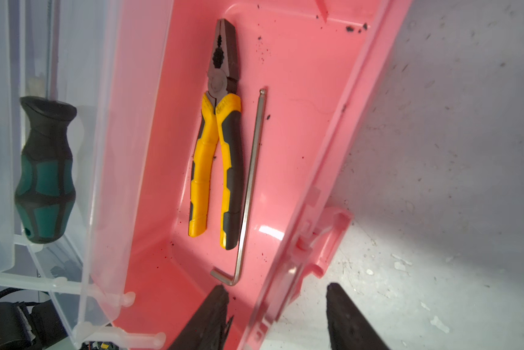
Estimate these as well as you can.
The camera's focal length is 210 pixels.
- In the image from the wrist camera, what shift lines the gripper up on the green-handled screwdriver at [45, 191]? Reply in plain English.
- Needs 0.176m to the left and 0.011m up to point at the green-handled screwdriver at [45, 191].
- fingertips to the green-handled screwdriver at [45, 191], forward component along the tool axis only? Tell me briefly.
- Estimated 0.072m.
